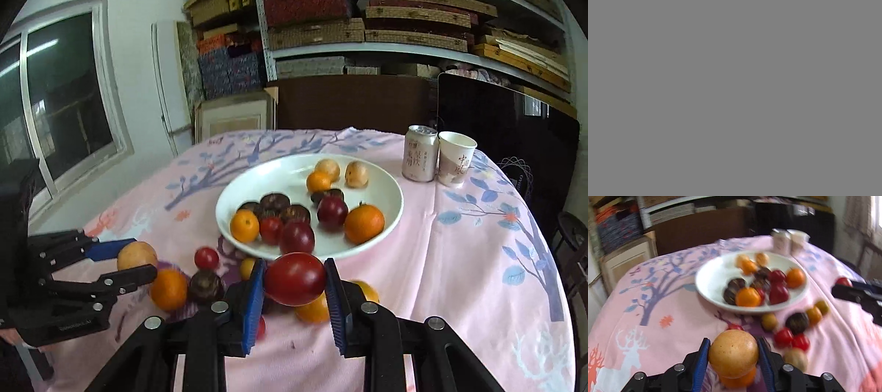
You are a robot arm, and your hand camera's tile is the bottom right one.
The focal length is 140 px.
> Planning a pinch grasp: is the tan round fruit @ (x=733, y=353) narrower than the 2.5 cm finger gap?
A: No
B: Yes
A: No
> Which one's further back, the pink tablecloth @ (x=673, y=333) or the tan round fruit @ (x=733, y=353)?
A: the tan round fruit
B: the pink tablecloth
B: the pink tablecloth
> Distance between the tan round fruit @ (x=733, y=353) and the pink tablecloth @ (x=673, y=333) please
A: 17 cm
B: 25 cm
A: 17 cm
